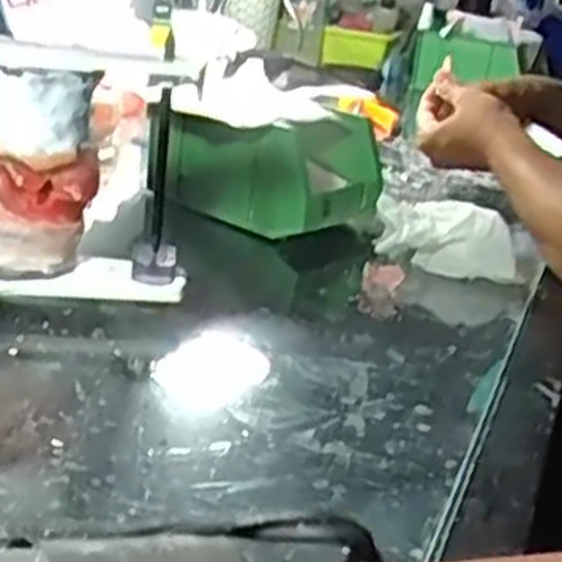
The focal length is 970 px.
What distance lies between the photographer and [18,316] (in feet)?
1.840

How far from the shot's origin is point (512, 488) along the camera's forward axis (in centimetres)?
45.1

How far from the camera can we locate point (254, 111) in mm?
1211

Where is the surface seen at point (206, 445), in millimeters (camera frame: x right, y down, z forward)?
(-34, 76, 443)

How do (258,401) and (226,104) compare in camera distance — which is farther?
(226,104)

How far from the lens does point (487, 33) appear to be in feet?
4.821

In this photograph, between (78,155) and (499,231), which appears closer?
(78,155)

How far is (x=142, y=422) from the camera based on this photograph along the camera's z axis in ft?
1.486

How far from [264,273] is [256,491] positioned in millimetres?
331

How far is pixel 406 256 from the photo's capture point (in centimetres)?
71.8

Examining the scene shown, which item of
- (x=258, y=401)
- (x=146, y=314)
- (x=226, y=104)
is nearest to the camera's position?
(x=258, y=401)

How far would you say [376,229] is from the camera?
761mm

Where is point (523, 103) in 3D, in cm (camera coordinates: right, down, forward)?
(27.1, -19.9, 111.7)

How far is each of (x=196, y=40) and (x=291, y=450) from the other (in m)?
0.996

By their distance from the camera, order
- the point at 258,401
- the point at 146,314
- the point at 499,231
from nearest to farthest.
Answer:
the point at 258,401, the point at 146,314, the point at 499,231

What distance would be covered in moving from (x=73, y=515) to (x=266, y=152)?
413 millimetres

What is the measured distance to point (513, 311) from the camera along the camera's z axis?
0.711 metres

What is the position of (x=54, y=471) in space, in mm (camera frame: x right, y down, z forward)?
(-98, 82, 411)

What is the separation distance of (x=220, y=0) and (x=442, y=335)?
3.501ft

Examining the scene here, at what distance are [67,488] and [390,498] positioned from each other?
14.0cm

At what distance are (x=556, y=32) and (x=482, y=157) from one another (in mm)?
861

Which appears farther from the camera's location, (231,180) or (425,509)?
(231,180)

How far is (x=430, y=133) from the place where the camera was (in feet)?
2.988
